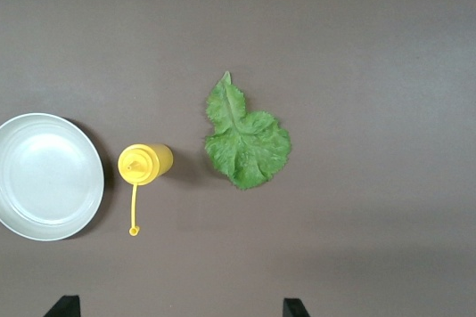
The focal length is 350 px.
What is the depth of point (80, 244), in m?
0.56
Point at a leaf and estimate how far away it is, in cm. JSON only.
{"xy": [247, 148], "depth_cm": 51.3}
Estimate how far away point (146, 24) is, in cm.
51.0
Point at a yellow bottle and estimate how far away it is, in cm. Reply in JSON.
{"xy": [143, 163], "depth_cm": 38.4}
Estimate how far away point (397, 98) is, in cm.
49.6
